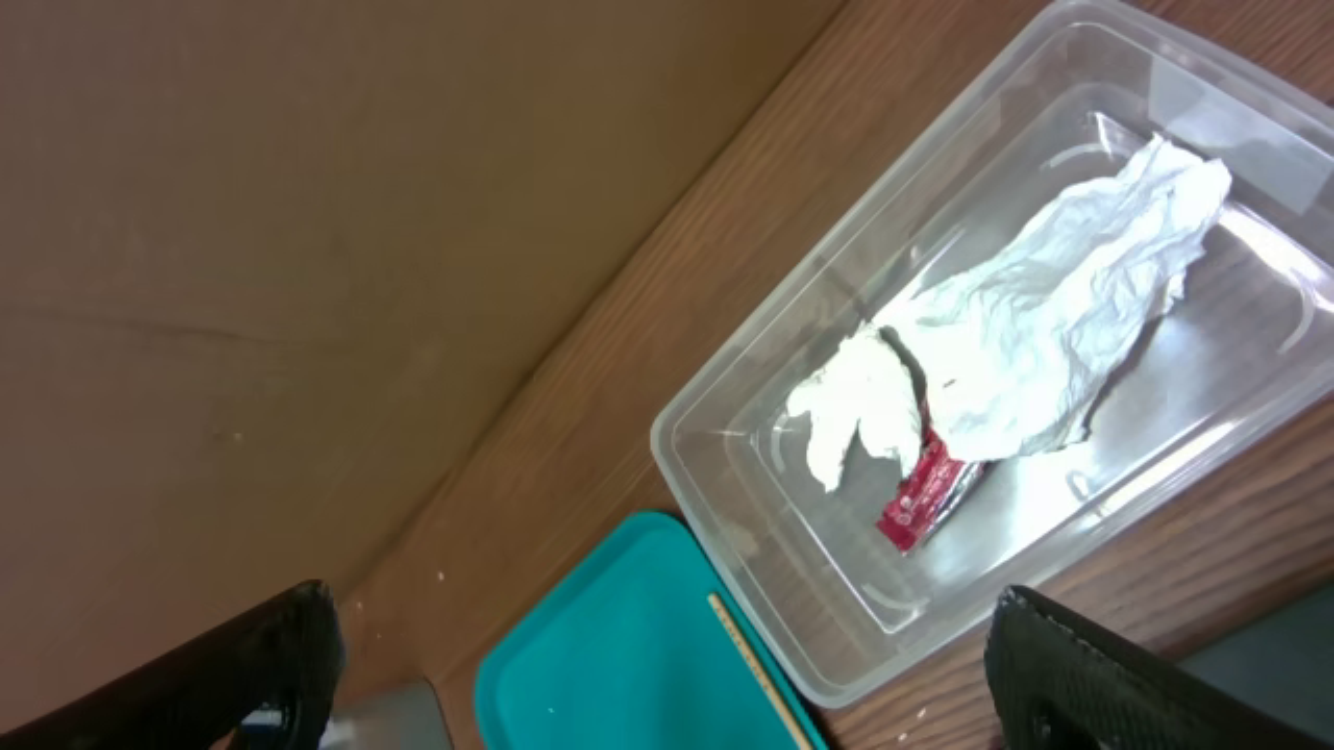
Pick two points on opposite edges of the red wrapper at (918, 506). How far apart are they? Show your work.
Physical size ~ 5.7 cm
Edges: (894, 543), (950, 458)
Size in pixels = sqrt((950 - 894)**2 + (543 - 458)**2) = 102 px
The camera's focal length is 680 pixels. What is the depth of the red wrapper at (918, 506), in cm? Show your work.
Depth = focal length * physical size / size in pixels = 680 * 5.7 / 102 = 38.0 cm
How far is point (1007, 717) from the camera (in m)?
0.090
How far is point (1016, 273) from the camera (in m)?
0.367
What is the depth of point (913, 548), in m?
0.378
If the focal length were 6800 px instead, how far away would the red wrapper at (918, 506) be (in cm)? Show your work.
Depth = focal length * physical size / size in pixels = 6800 * 5.7 / 102 = 380.0 cm
